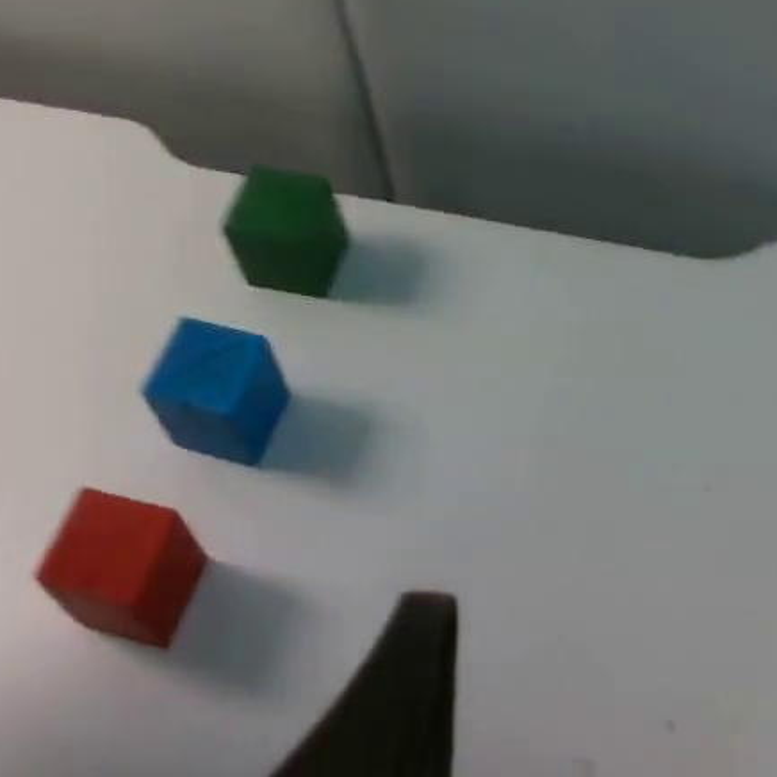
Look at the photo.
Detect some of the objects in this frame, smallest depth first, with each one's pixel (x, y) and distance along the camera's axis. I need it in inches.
- red cube: [123, 567], 19.3 in
- blue cube: [218, 391], 21.3 in
- green cube: [286, 230], 23.8 in

